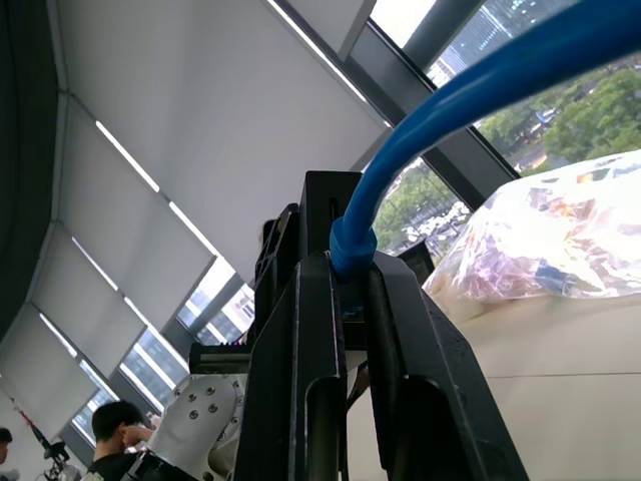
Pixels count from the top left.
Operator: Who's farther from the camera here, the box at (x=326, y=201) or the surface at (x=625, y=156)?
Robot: surface at (x=625, y=156)
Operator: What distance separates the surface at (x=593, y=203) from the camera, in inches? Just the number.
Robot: 15.3
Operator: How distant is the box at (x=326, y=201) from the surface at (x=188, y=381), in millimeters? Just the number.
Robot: 185
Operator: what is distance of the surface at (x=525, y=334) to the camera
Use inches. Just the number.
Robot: 16.9
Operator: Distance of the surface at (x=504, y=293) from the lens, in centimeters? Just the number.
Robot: 46.2
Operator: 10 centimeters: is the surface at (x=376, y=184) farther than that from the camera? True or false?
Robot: False.
